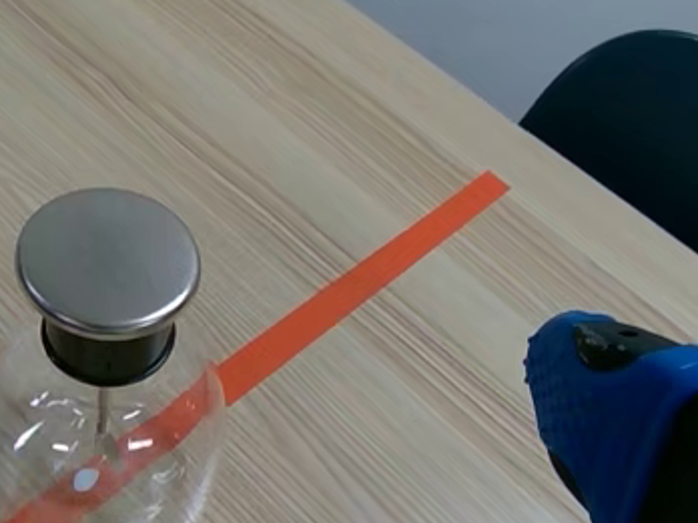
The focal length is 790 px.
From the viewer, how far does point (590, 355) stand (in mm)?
99

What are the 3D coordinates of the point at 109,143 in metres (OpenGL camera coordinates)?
(-0.140, 0.069, -0.453)

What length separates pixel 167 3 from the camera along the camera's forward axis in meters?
0.558

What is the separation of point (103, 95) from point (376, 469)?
283 millimetres

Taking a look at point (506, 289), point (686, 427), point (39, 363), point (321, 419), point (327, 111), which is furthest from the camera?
point (327, 111)

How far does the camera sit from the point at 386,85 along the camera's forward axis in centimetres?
56.0

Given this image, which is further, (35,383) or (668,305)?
(668,305)

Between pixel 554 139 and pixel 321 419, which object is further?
pixel 554 139

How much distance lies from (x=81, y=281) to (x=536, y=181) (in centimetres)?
38.7

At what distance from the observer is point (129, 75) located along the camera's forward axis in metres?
0.497

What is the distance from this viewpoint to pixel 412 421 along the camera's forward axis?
38.3cm

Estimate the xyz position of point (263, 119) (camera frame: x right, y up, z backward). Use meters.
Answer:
(-0.055, 0.090, -0.502)

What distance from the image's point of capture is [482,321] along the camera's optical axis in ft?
1.439

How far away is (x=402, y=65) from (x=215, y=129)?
0.166 meters

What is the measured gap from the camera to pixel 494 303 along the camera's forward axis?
0.449 metres

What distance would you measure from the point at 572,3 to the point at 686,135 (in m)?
0.598

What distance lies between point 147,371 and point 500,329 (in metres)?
0.253

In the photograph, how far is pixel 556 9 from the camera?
1.092 meters

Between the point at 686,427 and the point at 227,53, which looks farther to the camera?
the point at 227,53

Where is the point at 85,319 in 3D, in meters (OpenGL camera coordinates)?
(-0.067, -0.015, -0.194)

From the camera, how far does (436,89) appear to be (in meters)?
0.571

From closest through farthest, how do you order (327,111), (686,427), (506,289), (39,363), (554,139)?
1. (686,427)
2. (39,363)
3. (506,289)
4. (327,111)
5. (554,139)

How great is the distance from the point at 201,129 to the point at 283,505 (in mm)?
245
